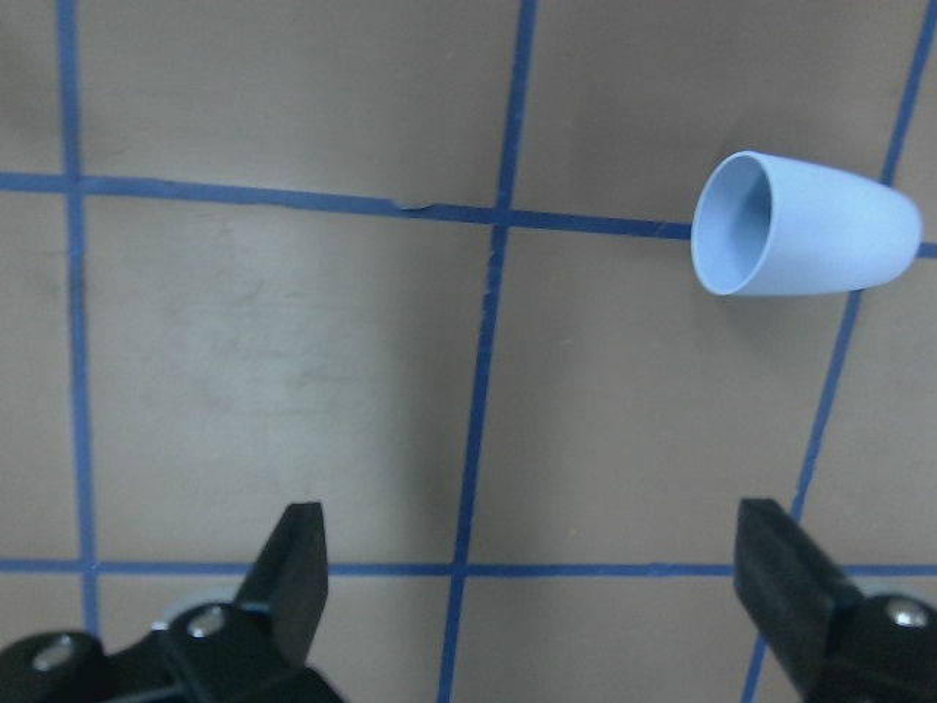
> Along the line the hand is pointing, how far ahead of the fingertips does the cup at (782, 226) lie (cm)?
Estimated 20.8 cm.
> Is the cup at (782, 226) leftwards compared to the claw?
No.
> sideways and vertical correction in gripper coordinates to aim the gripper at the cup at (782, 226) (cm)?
Move the gripper 13.7 cm to the right and 6.0 cm up.
